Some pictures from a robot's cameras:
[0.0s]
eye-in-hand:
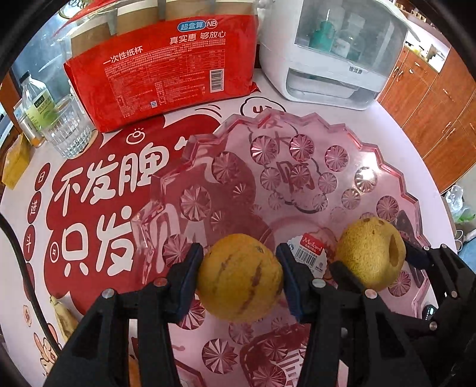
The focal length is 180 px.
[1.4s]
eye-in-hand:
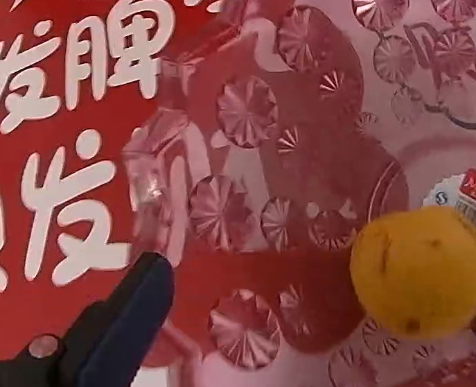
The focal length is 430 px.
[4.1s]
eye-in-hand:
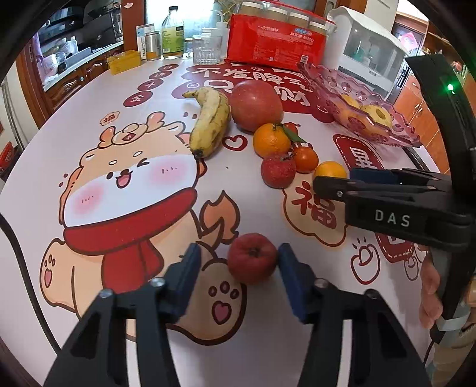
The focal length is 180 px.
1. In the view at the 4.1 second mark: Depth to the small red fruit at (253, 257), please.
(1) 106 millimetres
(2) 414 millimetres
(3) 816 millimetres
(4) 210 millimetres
1
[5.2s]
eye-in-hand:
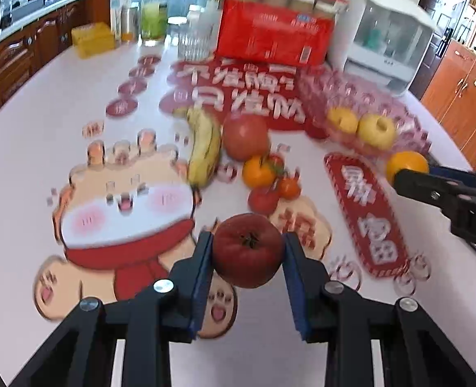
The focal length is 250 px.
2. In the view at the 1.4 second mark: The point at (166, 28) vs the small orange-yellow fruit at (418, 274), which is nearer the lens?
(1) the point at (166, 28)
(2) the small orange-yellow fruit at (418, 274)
2
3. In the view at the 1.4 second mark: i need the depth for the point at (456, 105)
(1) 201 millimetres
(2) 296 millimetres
1
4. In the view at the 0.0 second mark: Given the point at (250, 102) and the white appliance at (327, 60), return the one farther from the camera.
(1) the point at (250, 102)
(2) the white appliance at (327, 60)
1
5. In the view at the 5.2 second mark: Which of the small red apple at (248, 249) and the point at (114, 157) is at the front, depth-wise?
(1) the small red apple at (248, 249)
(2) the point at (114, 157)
1
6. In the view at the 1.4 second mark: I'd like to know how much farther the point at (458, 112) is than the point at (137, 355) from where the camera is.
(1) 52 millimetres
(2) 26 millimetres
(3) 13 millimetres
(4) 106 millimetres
4
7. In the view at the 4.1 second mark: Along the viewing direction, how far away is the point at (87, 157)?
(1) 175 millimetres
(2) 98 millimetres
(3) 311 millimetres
1
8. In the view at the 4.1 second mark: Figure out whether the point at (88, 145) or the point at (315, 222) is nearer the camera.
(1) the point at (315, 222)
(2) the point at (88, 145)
1
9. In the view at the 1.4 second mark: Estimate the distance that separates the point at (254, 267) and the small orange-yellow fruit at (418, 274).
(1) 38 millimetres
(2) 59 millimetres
2
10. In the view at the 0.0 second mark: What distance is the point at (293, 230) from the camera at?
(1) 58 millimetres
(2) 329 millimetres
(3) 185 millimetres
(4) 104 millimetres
3
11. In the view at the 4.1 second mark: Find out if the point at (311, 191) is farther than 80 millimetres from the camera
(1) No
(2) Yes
2
